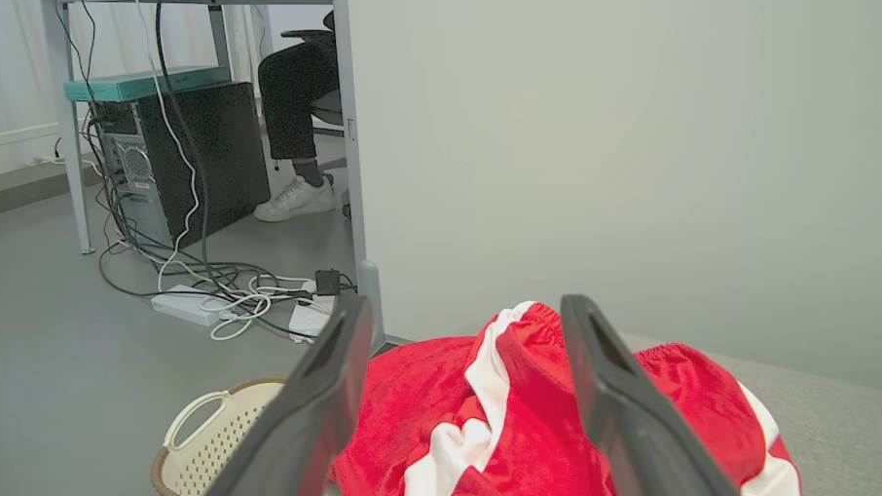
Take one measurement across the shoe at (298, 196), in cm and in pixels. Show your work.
Real size ≈ 26.4 cm
Opposite edges: (259, 205), (332, 189)
Size in the image = √((332 - 259)² + (205 - 189)²) = 75 px
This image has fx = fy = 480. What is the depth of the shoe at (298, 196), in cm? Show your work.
Depth = focal length · real size / size in the image = 480 · 26.4 / 75 = 169.0 cm
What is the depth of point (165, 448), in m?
0.61
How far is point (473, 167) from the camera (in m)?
0.73
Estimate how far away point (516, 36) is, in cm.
62.6
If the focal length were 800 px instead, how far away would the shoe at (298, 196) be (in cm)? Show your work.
Depth = focal length · real size / size in the image = 800 · 26.4 / 75 = 281.6 cm
